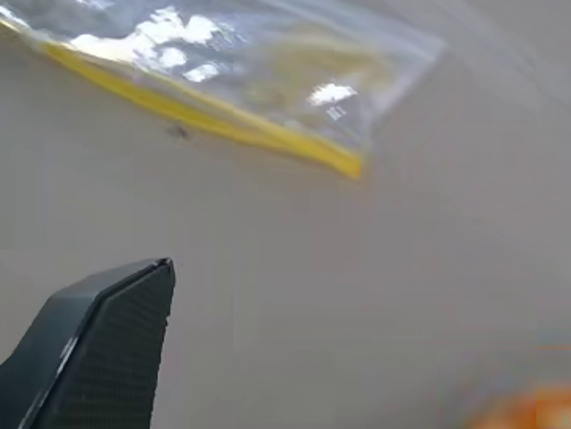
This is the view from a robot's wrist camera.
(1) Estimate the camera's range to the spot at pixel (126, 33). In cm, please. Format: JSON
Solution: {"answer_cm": 32.6}
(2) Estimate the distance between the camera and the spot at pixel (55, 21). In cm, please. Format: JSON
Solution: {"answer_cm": 32.6}
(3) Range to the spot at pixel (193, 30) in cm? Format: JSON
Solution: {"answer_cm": 33.8}
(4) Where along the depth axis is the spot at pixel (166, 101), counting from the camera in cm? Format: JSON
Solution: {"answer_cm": 29.6}
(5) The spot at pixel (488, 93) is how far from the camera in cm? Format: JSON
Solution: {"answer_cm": 34.9}
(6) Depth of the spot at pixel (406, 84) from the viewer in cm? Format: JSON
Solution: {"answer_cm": 34.0}
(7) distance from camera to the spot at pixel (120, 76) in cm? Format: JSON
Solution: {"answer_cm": 30.3}
